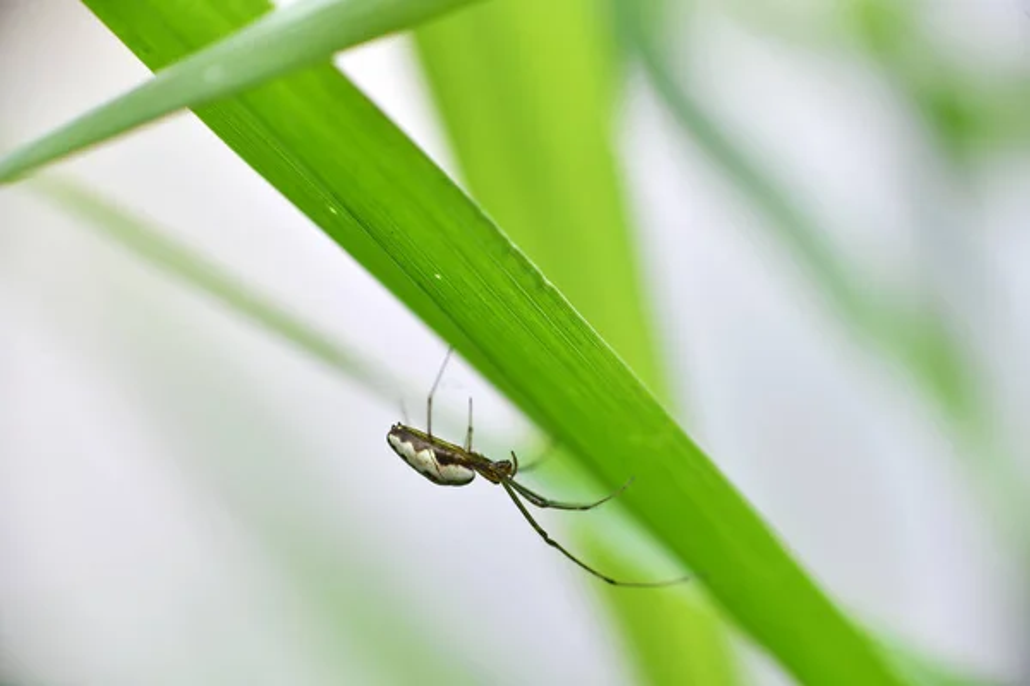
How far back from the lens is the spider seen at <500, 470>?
9.3 cm
